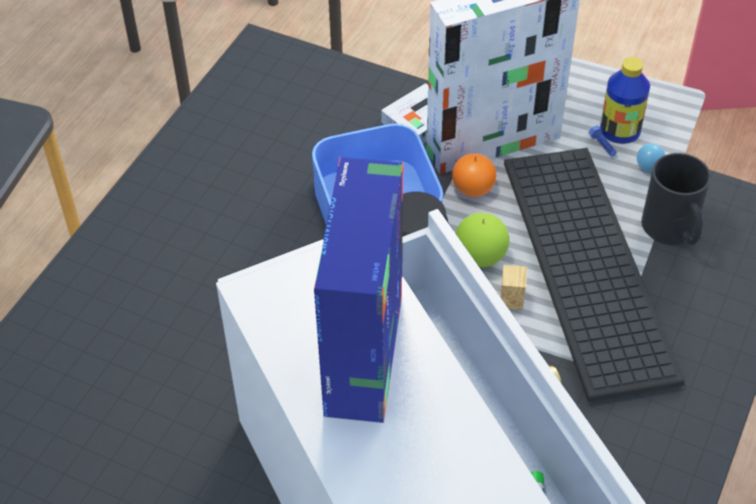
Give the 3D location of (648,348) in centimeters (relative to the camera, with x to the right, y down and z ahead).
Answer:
(35.8, 12.8, 169.6)

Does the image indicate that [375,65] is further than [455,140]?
Yes

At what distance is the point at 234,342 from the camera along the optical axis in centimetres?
146.4

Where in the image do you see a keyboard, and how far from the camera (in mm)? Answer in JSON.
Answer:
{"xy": [591, 276], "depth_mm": 1775}

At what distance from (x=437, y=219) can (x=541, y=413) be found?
26.7cm

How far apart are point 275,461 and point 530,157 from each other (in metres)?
0.68

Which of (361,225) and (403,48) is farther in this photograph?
(403,48)

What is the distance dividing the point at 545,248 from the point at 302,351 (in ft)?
1.81

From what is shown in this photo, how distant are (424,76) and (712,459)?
1.71 m

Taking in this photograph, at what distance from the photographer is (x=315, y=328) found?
1.39 metres

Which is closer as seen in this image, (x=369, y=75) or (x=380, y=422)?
(x=380, y=422)

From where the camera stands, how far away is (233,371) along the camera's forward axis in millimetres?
1549

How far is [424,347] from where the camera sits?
137.3 centimetres

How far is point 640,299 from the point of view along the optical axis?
174.9cm

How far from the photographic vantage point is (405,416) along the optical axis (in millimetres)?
1318

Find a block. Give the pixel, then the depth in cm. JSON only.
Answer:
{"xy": [513, 286], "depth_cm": 172.4}

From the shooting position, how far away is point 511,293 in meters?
1.74

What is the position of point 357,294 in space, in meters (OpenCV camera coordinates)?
(-0.019, 0.039, 1.153)

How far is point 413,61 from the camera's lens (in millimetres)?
3178
